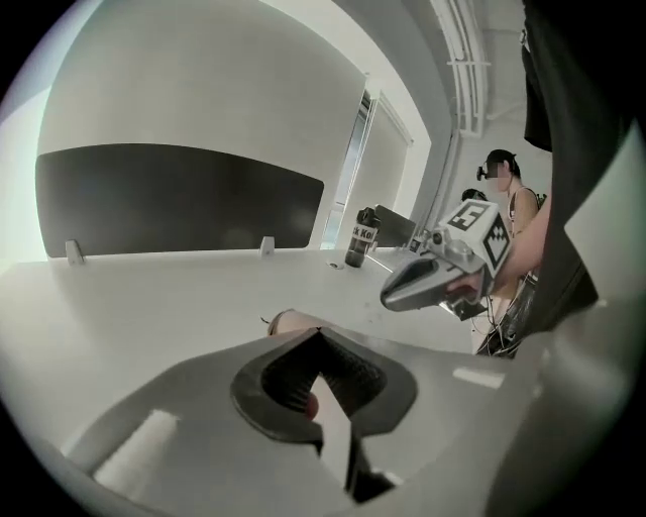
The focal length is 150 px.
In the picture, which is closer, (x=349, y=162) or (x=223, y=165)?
(x=223, y=165)

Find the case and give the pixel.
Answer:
(285, 321)

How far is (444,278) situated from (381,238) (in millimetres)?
802

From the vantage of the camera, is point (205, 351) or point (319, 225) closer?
point (205, 351)

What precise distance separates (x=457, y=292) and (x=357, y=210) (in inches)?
37.67

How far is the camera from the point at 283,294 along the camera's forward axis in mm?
317

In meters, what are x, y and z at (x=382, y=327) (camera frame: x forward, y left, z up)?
(0.294, -0.128, -0.150)

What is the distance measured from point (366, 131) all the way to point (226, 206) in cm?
93.2

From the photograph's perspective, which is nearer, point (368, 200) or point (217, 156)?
point (217, 156)

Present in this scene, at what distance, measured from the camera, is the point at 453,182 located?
72.08 inches

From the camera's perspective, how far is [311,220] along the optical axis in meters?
0.510

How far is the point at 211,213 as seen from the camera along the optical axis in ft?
1.011

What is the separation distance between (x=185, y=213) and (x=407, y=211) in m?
1.558

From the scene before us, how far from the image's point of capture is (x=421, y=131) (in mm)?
931

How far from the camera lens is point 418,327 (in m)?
0.319

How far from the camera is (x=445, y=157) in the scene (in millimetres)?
1640

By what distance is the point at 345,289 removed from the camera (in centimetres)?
40.6

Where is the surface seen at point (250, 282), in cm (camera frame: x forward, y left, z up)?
(31.9, 15.8, -5.6)
